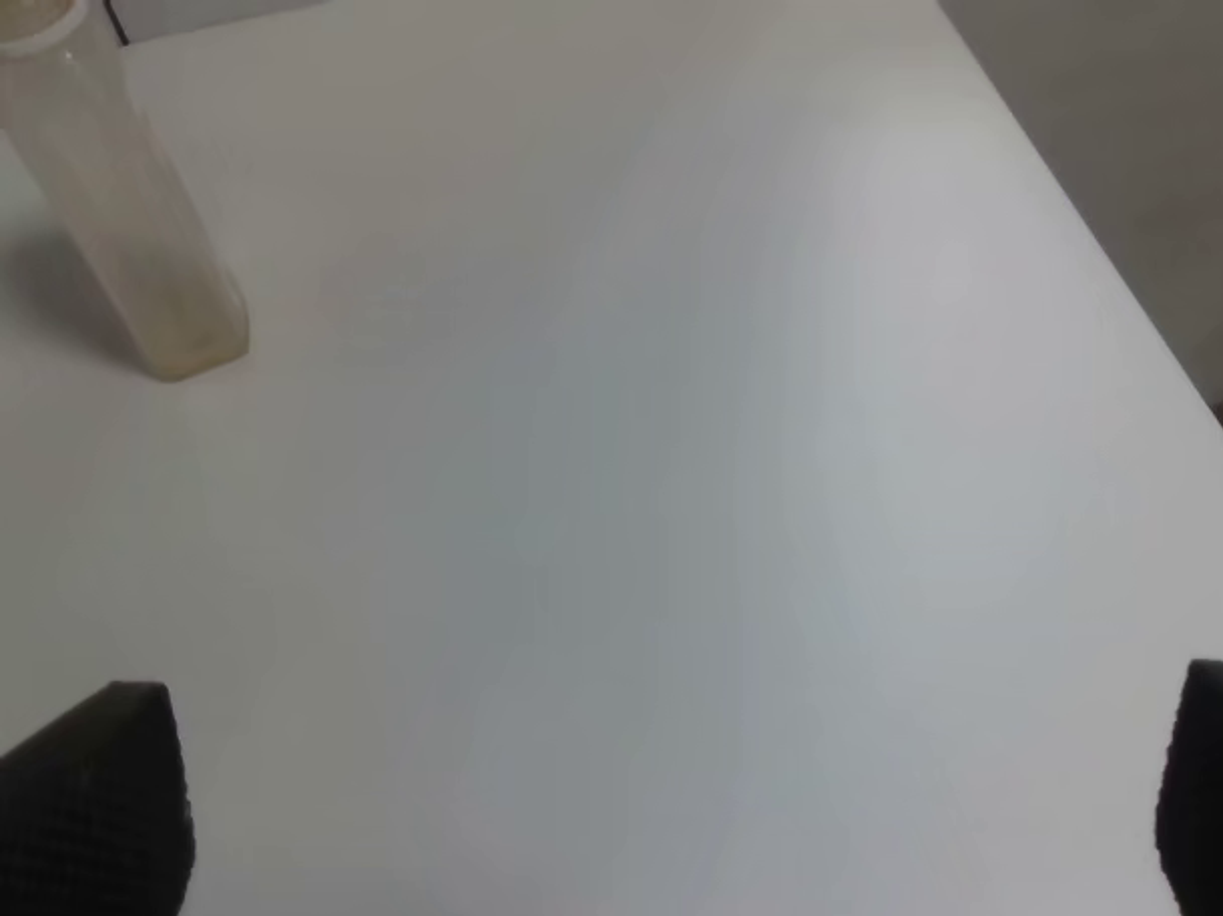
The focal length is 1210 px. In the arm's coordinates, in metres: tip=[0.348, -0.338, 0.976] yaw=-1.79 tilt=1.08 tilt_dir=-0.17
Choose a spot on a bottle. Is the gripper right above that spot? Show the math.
Bottle: at (83, 139)
Spot straight below the gripper: below the picture
Gap right in the picture ~ -0.199 m
Gap up in the picture ~ 0.297 m
Picture right, in the arm's axes = (cos(yaw), sin(yaw)) = (cos(-1.79), sin(-1.79)) = (-0.217, -0.976)
Picture up, in the arm's axes = (-sin(yaw), cos(yaw)) = (0.976, -0.217)
Move = gap right * picture right + gap up * picture up = -0.199 * (-0.217, -0.976) + 0.297 * (0.976, -0.217) = (0.333, 0.130) m
Target = tip + move = (0.348, -0.338) + (0.333, 0.130) = (0.681, -0.208) m
Distance to move = sqrt(0.333**2 + 0.130**2) = 0.357 m
Lined up (within 0.02 m)? 0.357 >= 0.02, so no
